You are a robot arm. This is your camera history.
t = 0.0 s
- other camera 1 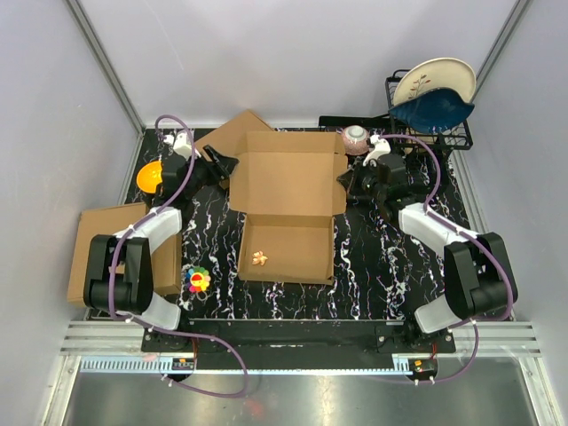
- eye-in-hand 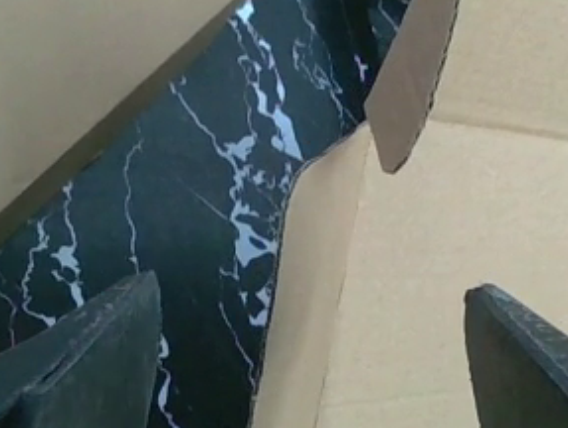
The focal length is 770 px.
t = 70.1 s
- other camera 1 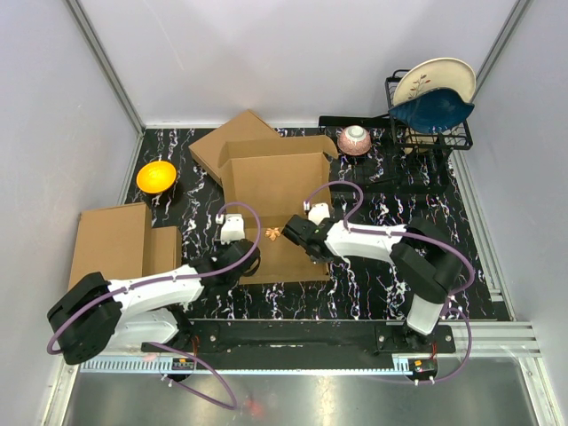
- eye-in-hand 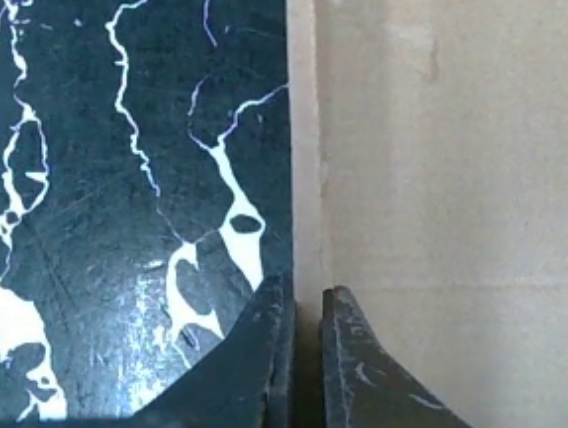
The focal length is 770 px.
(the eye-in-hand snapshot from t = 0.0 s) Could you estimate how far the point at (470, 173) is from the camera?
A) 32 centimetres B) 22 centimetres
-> B) 22 centimetres
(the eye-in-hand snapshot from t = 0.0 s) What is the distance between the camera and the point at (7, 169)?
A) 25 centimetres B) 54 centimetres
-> A) 25 centimetres
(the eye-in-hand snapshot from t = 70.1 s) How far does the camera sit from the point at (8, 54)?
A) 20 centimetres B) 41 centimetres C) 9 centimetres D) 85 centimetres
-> A) 20 centimetres
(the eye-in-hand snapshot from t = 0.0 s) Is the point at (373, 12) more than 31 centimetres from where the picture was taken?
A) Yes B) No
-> A) Yes
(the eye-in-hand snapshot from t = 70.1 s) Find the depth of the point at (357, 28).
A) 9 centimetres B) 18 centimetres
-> B) 18 centimetres
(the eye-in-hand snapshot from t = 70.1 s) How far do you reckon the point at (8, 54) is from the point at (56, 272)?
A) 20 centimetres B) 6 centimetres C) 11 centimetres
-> B) 6 centimetres
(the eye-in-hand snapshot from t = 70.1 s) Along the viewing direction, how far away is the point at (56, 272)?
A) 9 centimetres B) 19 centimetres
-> B) 19 centimetres
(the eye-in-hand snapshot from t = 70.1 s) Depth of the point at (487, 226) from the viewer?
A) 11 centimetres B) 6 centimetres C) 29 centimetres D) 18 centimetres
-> D) 18 centimetres
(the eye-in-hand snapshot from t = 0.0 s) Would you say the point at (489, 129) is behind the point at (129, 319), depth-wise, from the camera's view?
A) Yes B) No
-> A) Yes
